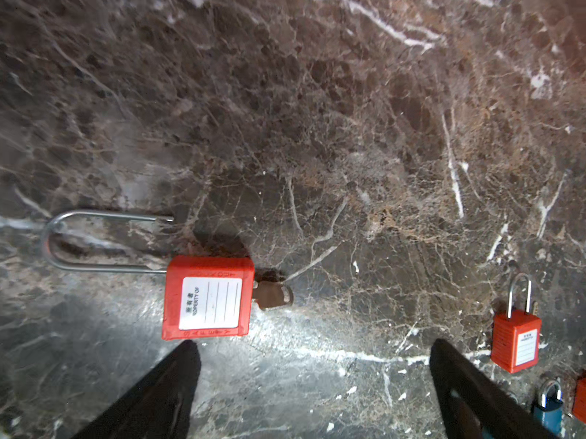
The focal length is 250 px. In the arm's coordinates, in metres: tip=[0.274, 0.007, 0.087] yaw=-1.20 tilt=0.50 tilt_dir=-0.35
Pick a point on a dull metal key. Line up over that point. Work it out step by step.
Dull metal key: at (273, 297)
Spot straight below the gripper: (272, 285)
Gap right in the image ~ 0.000 m
Gap up in the image ~ -0.008 m
Image right, in the arm's axes = (cos(yaw), sin(yaw)) = (cos(-1.20), sin(-1.20)) = (0.362, -0.932)
Image up, in the arm's axes = (-sin(yaw), cos(yaw)) = (0.932, 0.362)
Move = gap right * image right + gap up * image up = 0.000 * (0.362, -0.932) + (-0.008) * (0.932, 0.362) = (-0.007, -0.003) m
Target = tip + move = (0.274, 0.007) + (-0.007, -0.003) = (0.267, 0.004) m
Distance to move = sqrt((-0.007)**2 + (-0.003)**2) = 0.008 m
Lined up before the move (within 0.02 m)? 0.008 < 0.02, so yes
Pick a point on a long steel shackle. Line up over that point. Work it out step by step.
Long steel shackle: at (107, 269)
Spot straight below the gripper: (272, 285)
Gap right in the image ~ -0.090 m
Gap up in the image ~ 0.018 m
Image right, in the arm's axes = (cos(yaw), sin(yaw)) = (cos(-1.20), sin(-1.20)) = (0.362, -0.932)
Image up, in the arm's axes = (-sin(yaw), cos(yaw)) = (0.932, 0.362)
Move = gap right * image right + gap up * image up = -0.090 * (0.362, -0.932) + 0.018 * (0.932, 0.362) = (-0.016, 0.090) m
Target = tip + move = (0.274, 0.007) + (-0.016, 0.090) = (0.258, 0.097) m
Distance to move = sqrt((-0.016)**2 + 0.090**2) = 0.091 m
Lined up before the move (within 0.02 m)? 0.091 >= 0.02, so no
